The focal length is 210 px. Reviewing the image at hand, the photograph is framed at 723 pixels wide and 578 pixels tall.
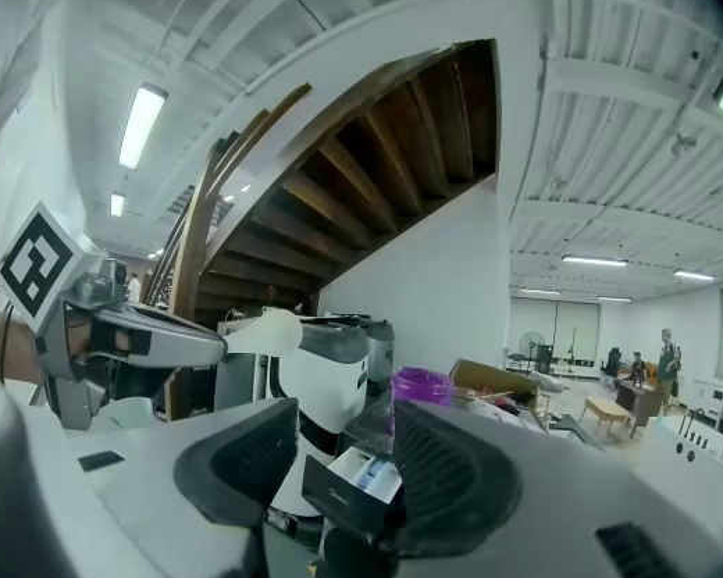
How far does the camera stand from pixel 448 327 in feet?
5.745

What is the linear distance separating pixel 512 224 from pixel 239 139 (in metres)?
3.089

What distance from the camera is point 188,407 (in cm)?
112.3

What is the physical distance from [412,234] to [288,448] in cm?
204.1

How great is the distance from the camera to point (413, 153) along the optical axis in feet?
4.301

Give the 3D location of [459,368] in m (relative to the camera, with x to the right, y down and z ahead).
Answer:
(0.630, 0.500, 1.233)

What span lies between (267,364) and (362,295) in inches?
57.01

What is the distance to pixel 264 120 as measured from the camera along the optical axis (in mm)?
1014

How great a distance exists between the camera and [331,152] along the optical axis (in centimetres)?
102.6

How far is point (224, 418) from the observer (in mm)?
59

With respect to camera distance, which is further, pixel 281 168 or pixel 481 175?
pixel 481 175

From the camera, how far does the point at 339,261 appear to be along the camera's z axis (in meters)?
2.057

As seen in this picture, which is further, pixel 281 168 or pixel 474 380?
pixel 474 380

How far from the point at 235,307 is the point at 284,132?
5.140 ft

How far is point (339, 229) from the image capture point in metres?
1.618

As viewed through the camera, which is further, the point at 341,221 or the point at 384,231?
the point at 384,231

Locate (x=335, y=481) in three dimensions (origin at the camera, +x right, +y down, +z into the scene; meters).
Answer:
(-0.043, 0.384, 0.324)

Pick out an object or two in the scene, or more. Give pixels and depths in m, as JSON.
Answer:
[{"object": "scoop", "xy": [263, 328], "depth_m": 0.185}, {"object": "drawer", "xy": [362, 481], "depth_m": 0.376}, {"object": "bucket", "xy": [420, 386], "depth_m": 0.468}]
